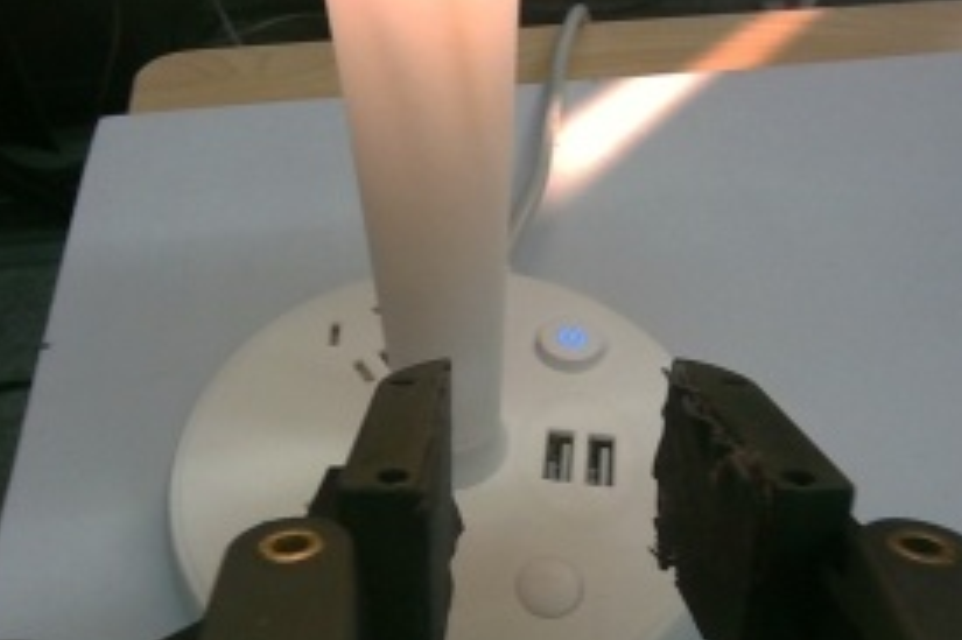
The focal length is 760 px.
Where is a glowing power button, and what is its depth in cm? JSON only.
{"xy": [568, 340], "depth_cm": 17.7}
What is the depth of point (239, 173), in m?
0.276
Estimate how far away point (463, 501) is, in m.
0.151
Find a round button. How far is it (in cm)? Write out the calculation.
Location: (547, 582)
Edge pixels: (519, 587), (582, 587)
Size in pixels = 582 - 519 = 63 px
Real size: about 1.2 cm
Distance = focal length * real size / size in pixels = 760 * 1.2 / 63 = 14.5 cm
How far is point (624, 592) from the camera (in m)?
0.140
